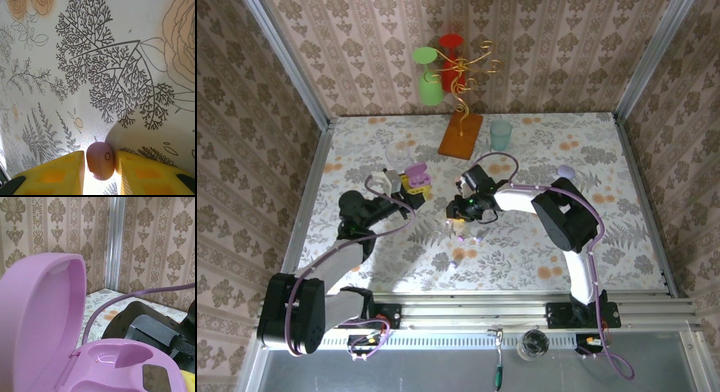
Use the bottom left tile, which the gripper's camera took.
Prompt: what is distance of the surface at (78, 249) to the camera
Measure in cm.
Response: 79.8 centimeters

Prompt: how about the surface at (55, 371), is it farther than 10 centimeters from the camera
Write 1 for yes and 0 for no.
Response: 0

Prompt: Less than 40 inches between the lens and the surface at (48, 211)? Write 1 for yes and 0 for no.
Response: 1

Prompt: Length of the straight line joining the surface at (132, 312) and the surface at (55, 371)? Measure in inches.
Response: 6.3 inches

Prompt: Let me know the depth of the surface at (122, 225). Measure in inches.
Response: 35.4 inches

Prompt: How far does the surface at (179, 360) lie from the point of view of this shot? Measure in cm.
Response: 24.0 centimeters

